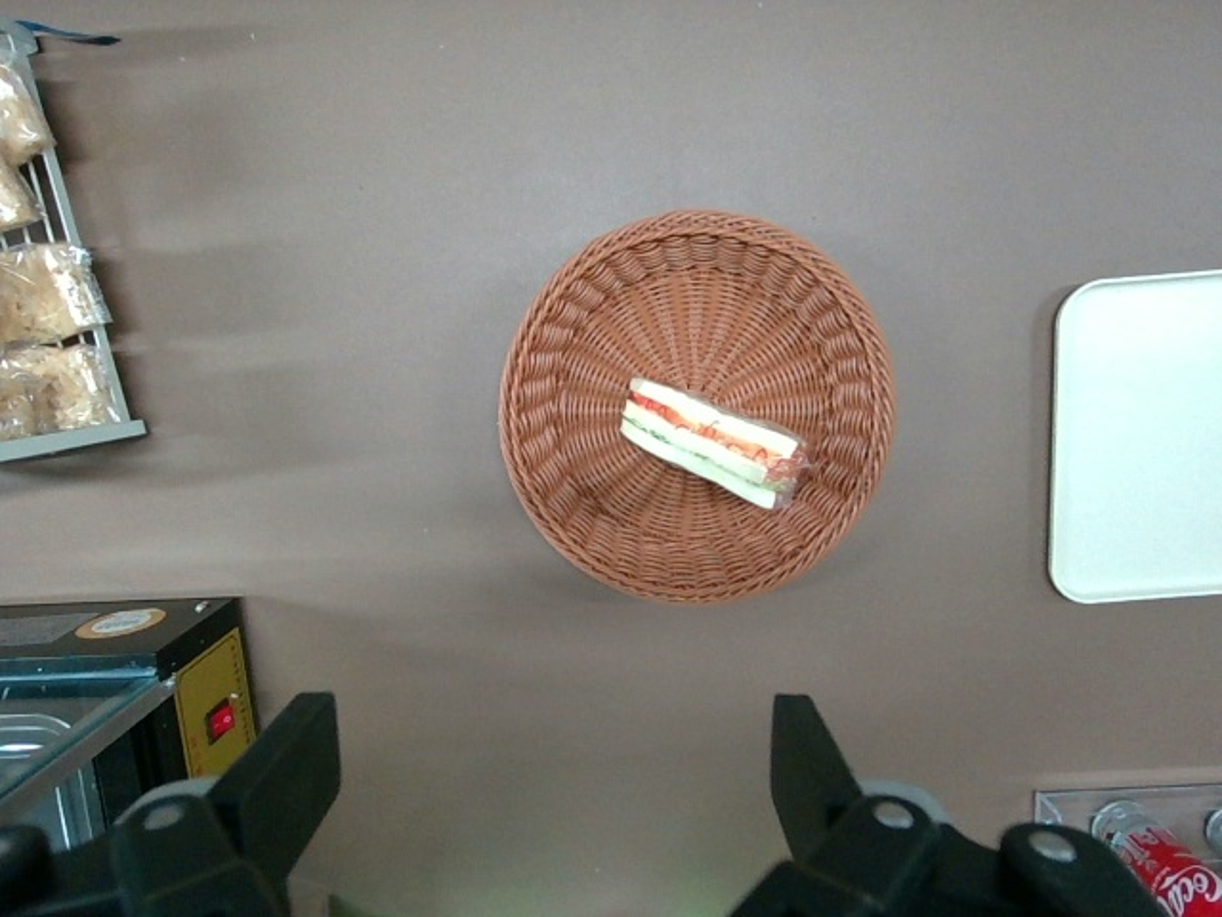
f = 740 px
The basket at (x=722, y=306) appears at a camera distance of 0.578 meters.
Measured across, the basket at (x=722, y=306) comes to 0.292 meters.
